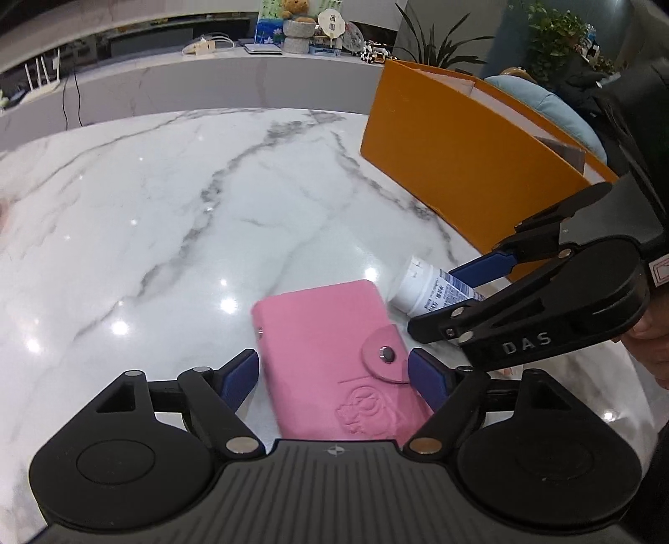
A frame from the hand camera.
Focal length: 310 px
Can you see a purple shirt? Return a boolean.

false

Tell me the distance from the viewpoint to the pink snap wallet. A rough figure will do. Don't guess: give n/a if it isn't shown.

5 inches

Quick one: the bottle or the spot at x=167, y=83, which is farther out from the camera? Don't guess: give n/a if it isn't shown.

the spot at x=167, y=83

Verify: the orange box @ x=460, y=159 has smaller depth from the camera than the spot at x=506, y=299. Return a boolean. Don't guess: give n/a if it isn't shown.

false

